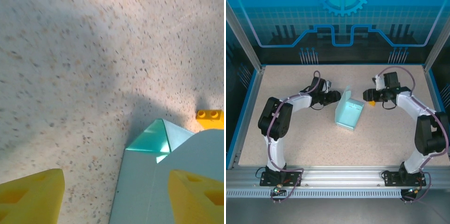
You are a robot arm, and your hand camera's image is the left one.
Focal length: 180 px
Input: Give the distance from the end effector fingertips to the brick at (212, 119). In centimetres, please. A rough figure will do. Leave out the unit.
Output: 19
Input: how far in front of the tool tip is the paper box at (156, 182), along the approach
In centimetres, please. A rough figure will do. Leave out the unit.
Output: 3
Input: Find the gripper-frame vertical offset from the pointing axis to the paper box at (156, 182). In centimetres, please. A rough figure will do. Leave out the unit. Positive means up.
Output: -3
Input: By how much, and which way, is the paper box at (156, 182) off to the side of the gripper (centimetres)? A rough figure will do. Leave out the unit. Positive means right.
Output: 3
